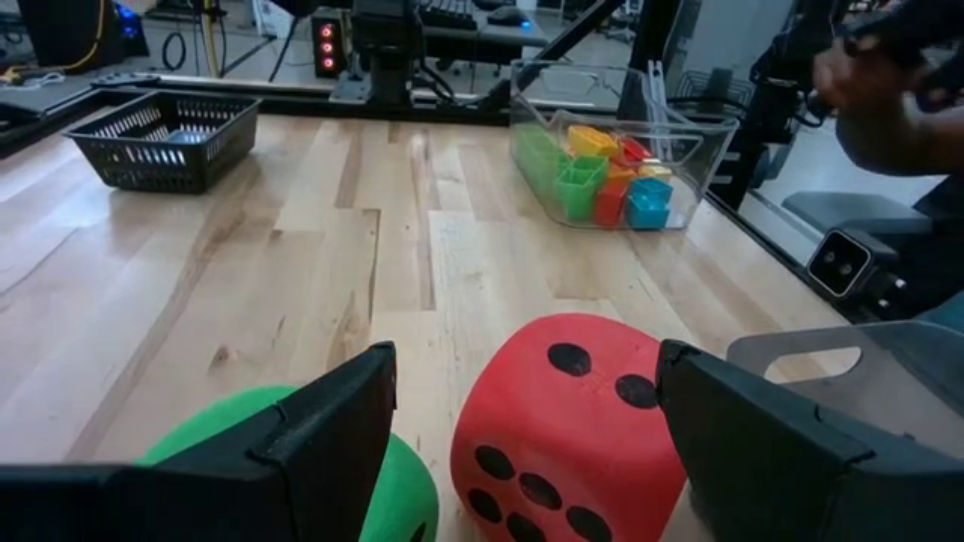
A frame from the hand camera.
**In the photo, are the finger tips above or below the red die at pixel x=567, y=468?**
above

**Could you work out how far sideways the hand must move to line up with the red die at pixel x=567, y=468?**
16 mm to the right

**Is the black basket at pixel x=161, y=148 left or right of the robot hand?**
left

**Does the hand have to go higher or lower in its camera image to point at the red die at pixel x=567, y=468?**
down

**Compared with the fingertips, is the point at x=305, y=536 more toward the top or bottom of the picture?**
bottom

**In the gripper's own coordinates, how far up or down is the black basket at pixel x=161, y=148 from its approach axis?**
17 mm up

